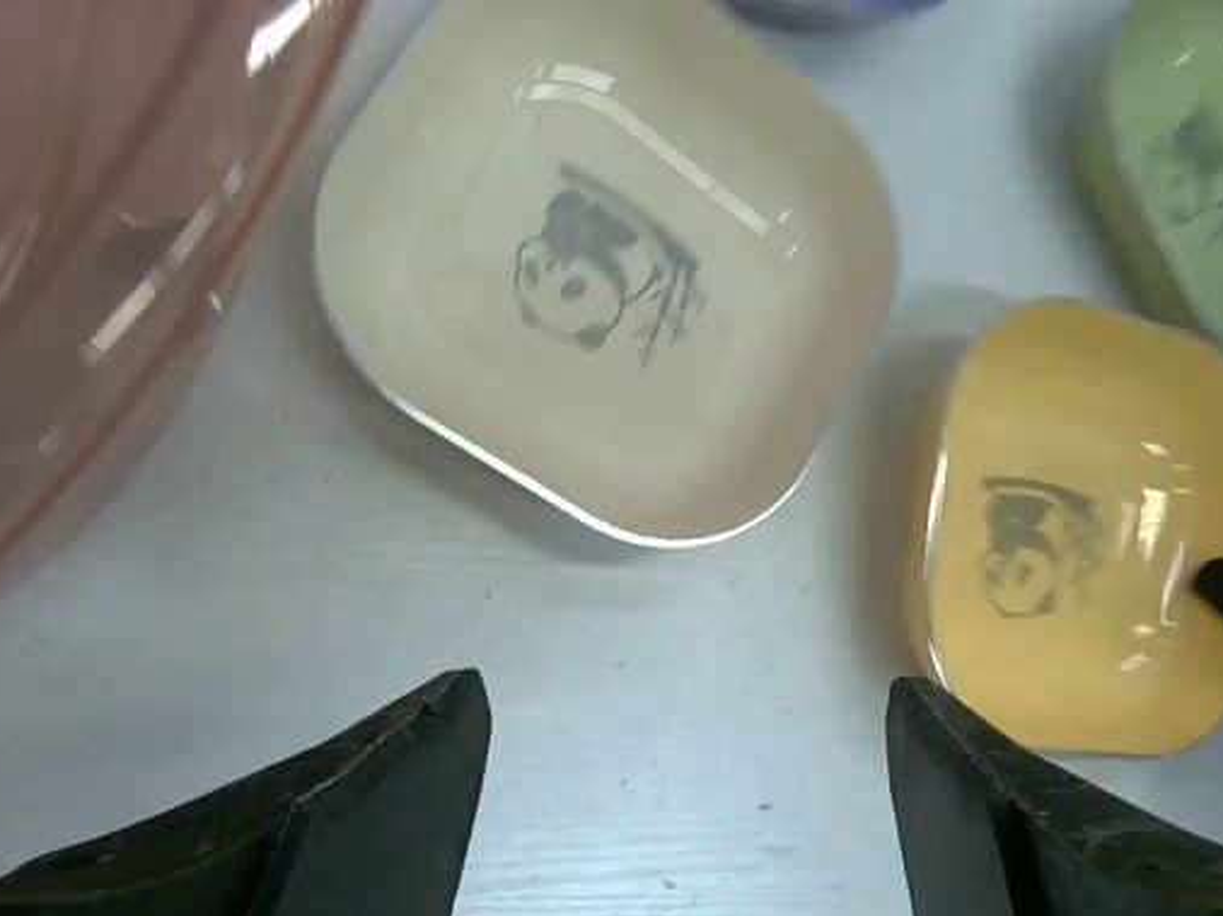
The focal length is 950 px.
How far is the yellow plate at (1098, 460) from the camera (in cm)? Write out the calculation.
True size ≈ 15.0 cm
Edges: (1063, 751), (1120, 315)
Apparent size = √((1120 - 1063)² + (751 - 315)²) = 440 px
Distance = focal length · true size / apparent size = 950 · 15.0 / 440 = 32.4 cm
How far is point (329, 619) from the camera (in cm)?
25.5
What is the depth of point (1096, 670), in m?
0.34
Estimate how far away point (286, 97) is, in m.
0.26
